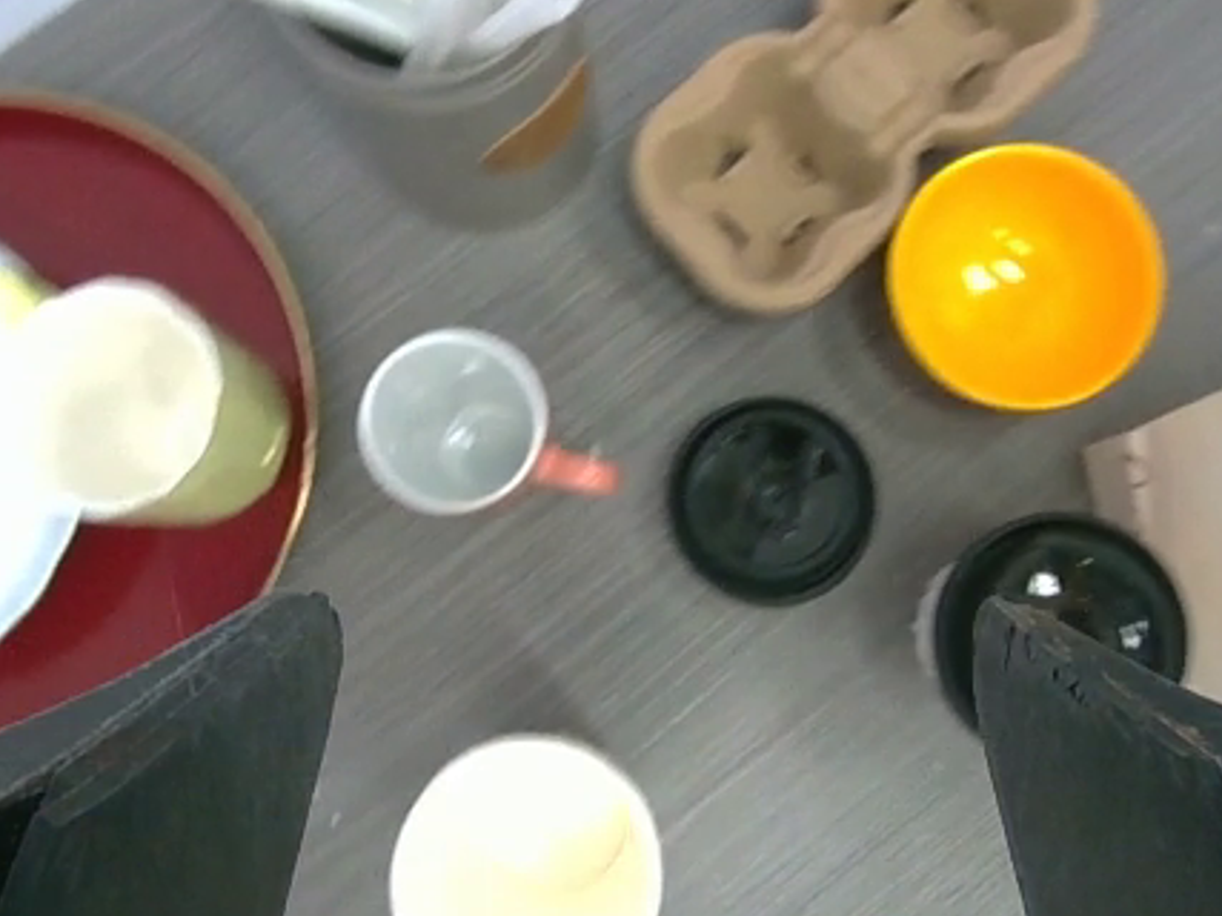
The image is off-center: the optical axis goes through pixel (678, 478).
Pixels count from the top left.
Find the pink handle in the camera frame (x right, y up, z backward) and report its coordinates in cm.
(-4.4, 0.3, -43.9)

